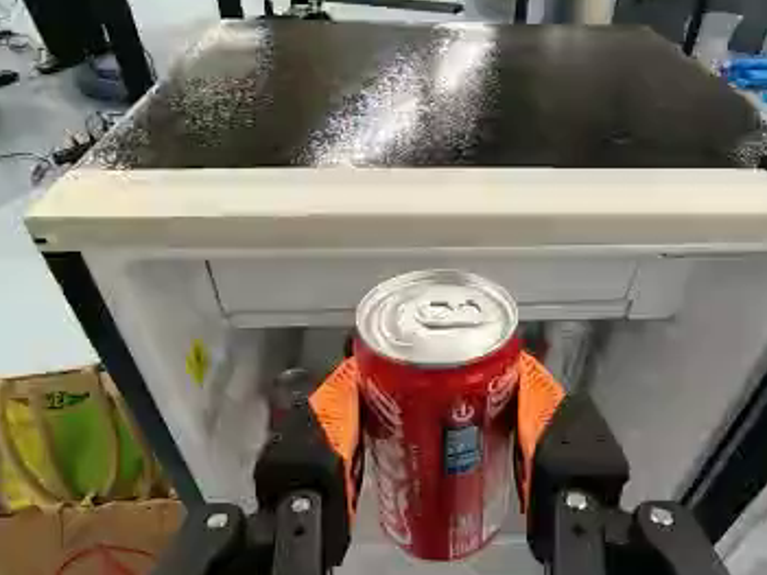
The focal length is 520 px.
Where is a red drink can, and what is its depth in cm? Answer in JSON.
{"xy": [438, 458], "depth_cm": 17.6}
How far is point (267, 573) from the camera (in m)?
0.117
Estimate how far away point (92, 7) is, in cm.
287.0
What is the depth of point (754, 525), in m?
0.335
